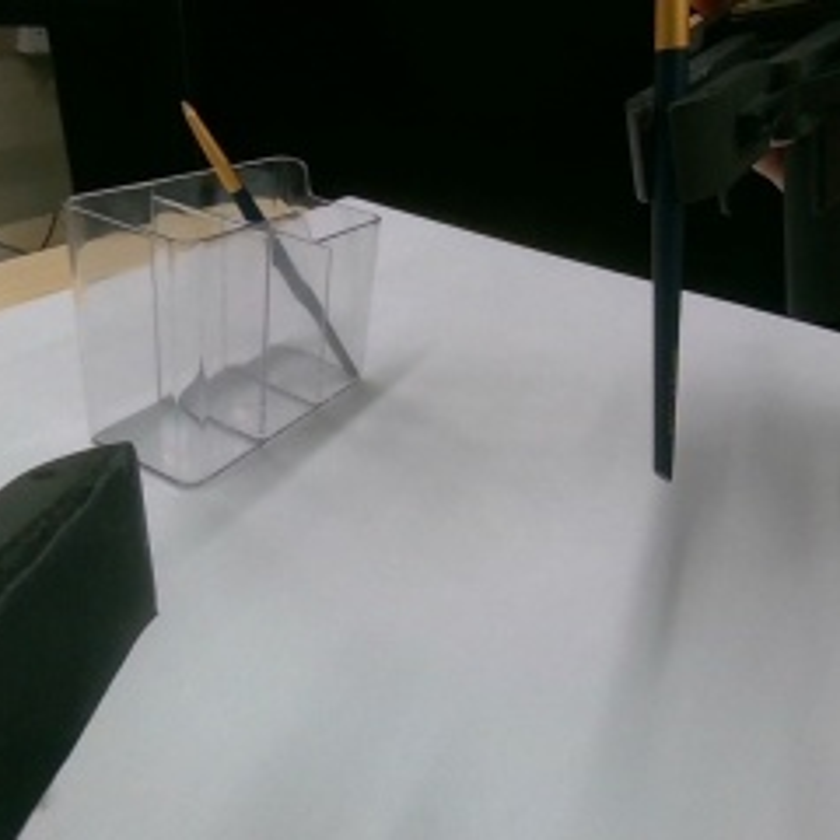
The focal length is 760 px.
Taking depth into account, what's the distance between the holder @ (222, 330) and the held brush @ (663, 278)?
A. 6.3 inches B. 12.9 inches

A

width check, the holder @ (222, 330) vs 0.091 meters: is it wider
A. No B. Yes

B

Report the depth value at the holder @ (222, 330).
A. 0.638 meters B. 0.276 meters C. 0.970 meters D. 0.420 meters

B

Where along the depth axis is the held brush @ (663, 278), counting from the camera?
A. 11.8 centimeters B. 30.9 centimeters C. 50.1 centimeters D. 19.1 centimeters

D

